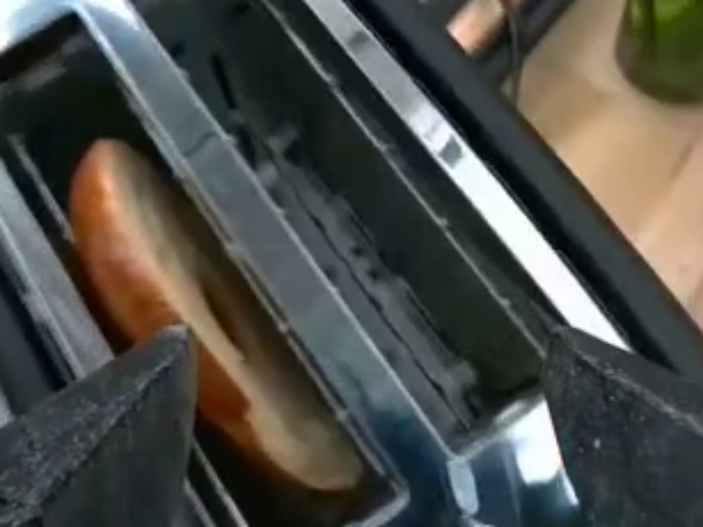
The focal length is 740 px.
farther item, the surface at x=653, y=10 vs the browned slice at pixel x=175, y=305 - the surface at x=653, y=10
the surface at x=431, y=413 → the browned slice at pixel x=175, y=305 length - 5 cm
the surface at x=614, y=349 vs the surface at x=12, y=122 nearer camera - the surface at x=614, y=349
the surface at x=685, y=452 observed depth - 8 cm
the surface at x=637, y=225 to the surface at x=685, y=452 dist - 29 cm
range delta the surface at x=637, y=225 minus the surface at x=163, y=445 - 26 cm
viewer distance to the surface at x=431, y=413 - 14 cm
